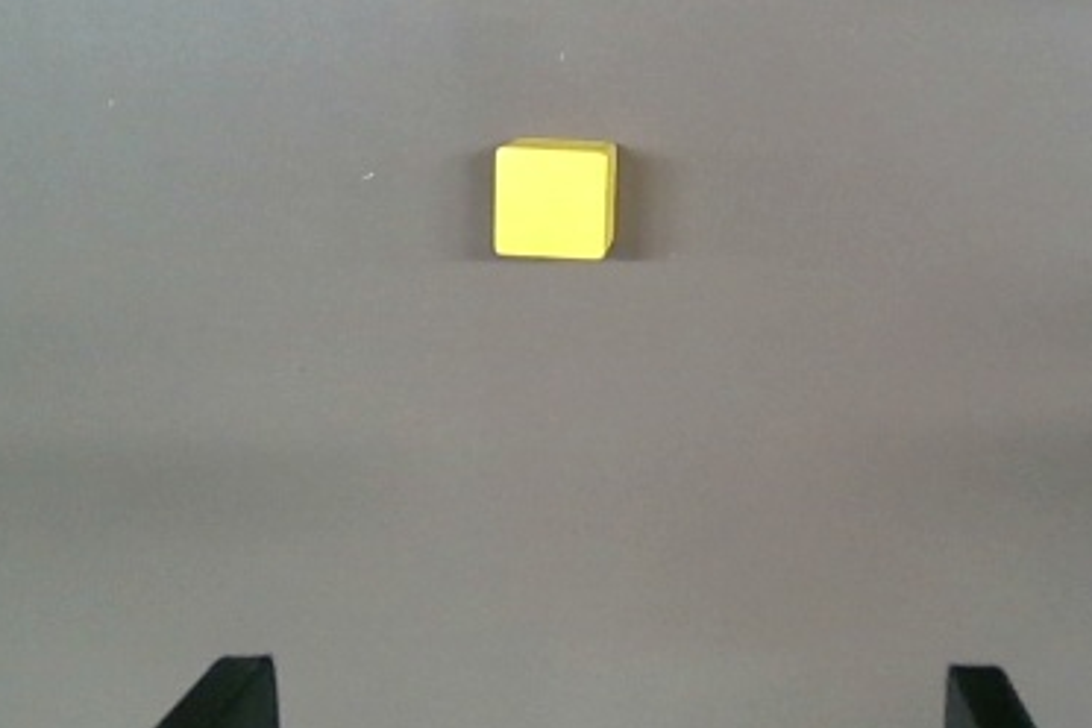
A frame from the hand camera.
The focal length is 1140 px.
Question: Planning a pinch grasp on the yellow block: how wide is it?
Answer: around 5.3 centimetres

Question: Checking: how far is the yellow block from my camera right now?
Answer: around 51.1 centimetres

